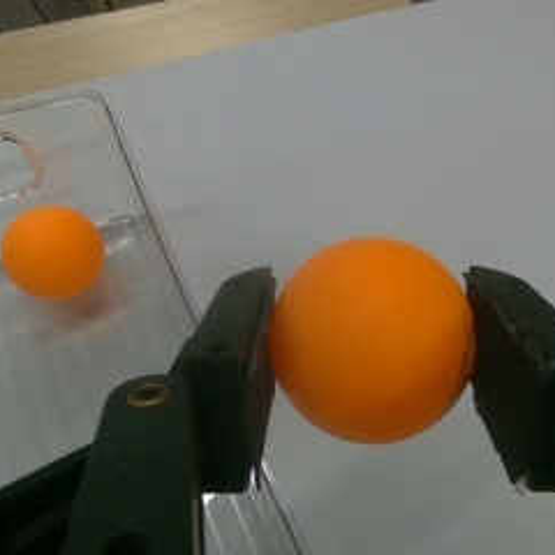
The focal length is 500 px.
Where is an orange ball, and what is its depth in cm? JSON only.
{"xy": [54, 253], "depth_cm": 20.1}
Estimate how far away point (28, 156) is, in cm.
26.6
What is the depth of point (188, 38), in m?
0.352
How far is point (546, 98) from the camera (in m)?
0.343
